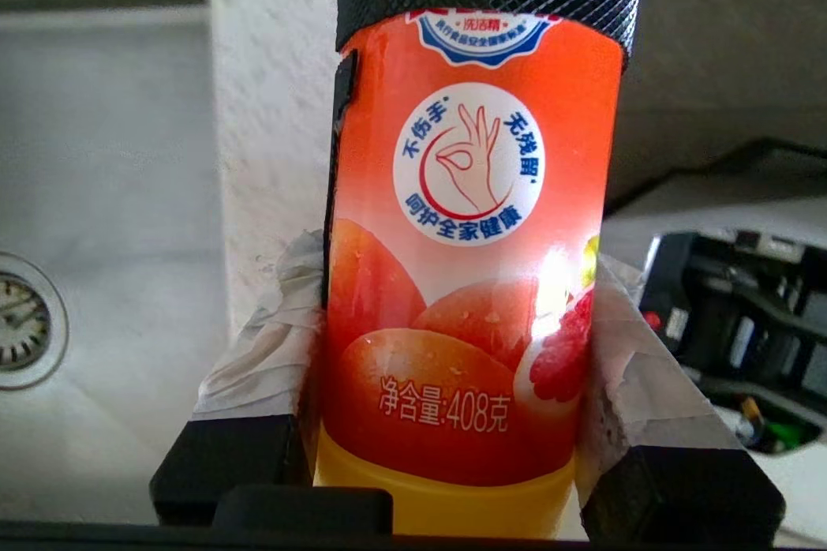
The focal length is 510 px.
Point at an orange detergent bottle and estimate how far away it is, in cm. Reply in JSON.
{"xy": [474, 129], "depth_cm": 8.7}
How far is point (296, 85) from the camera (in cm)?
17.9
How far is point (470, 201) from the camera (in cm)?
8.8
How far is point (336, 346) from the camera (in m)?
0.103
